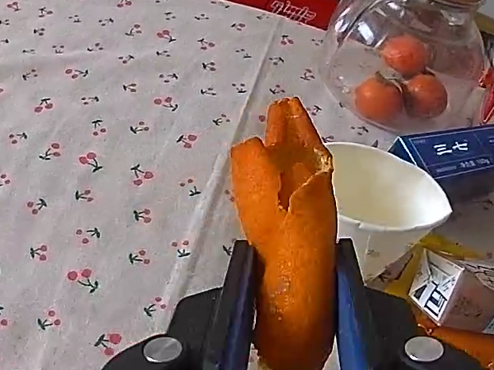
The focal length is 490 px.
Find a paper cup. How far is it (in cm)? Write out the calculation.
Pixel: (389, 201)
Edge pixels: (334, 143), (412, 245)
Span in pixels = √((412 − 334)² + (245 − 143)²) = 128 px
Actual span ≈ 6.7 cm
Depth = focal length × actual span ÷ span in pixels = 490 × 6.7 ÷ 128 = 25.6 cm
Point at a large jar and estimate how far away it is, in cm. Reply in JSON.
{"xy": [403, 54], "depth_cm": 37.0}
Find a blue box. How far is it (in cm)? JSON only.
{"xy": [472, 161], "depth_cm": 31.3}
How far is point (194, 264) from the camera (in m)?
0.271
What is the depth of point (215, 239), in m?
0.287
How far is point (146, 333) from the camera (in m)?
0.235
